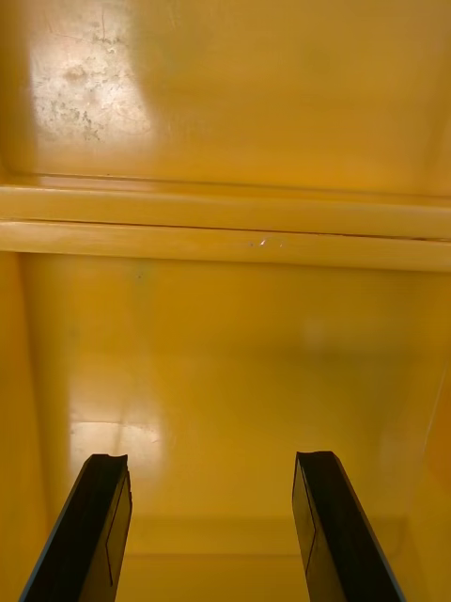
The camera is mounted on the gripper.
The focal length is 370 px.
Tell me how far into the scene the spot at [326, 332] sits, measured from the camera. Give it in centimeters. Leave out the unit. 25.9
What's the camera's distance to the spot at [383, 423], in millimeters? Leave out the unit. 283
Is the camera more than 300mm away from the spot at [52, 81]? Nope.
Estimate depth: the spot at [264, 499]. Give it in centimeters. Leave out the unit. 30.0
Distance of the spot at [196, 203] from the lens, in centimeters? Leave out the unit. 17.0
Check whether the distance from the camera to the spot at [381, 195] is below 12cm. Nope.
